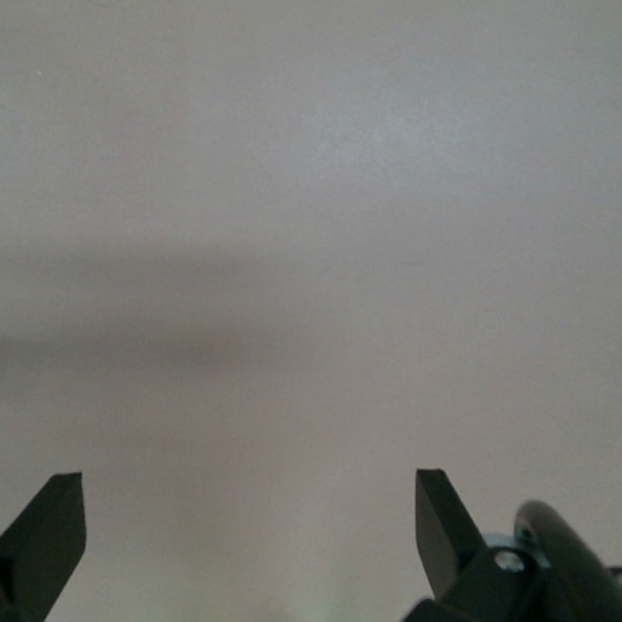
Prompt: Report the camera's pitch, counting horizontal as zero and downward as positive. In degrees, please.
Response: About 77°

